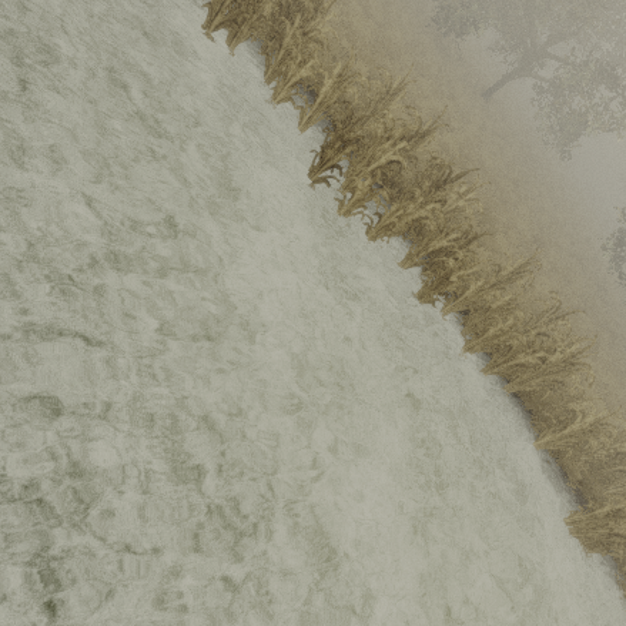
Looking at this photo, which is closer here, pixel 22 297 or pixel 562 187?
pixel 22 297

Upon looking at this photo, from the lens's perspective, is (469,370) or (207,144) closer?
(207,144)

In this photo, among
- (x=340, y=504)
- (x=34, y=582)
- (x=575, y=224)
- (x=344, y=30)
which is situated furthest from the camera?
(x=575, y=224)

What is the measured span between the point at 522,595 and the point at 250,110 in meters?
9.49

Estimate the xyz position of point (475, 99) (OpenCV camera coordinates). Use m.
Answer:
(7.84, -10.05, 22.45)

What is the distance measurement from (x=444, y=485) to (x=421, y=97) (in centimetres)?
1323

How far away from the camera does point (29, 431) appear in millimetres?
3800

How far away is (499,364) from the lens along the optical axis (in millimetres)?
8996

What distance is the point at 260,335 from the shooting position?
608cm

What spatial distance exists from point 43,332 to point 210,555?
2.56 m

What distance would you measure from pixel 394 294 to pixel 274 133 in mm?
3670

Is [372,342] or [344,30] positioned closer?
[372,342]

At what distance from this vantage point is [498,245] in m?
13.2

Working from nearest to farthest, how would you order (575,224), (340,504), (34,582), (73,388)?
(34,582) → (73,388) → (340,504) → (575,224)

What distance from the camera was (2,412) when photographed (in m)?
3.75

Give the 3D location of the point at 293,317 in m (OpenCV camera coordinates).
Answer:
(-0.27, 0.10, 6.69)

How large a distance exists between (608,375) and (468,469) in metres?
9.82

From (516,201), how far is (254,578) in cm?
1766

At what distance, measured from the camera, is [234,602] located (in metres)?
4.09

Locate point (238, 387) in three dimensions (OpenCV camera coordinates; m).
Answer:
(-0.86, 0.91, 5.42)

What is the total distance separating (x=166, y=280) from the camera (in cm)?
556

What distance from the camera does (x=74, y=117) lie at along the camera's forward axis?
588 cm

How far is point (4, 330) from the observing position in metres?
4.10
